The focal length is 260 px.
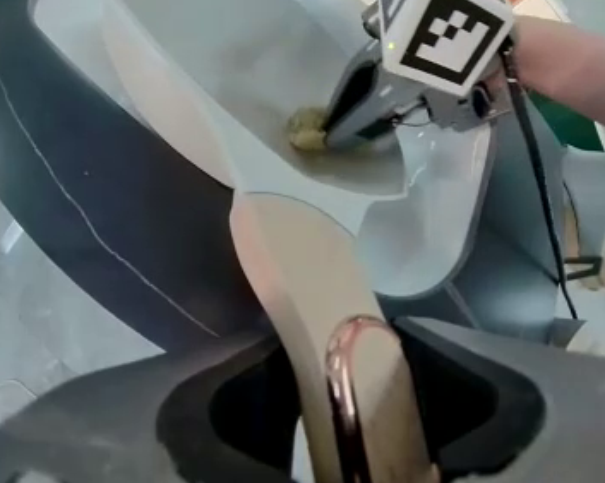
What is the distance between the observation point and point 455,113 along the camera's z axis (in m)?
0.180

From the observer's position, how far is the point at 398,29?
0.103 meters

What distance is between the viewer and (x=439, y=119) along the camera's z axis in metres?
0.189

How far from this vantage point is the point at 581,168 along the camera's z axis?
620 mm

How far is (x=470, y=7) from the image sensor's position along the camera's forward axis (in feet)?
0.267

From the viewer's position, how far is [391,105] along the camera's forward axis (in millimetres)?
170

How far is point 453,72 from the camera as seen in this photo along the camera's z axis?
4.67 inches

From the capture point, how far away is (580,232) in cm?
72.1

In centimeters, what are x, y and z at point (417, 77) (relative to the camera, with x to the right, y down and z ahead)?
(6.9, -9.9, 12.6)

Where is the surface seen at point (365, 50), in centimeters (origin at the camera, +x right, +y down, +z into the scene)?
(5.4, -17.1, 18.7)

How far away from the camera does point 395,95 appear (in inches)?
6.42

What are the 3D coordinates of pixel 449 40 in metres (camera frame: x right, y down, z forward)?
(0.080, -0.110, 0.101)
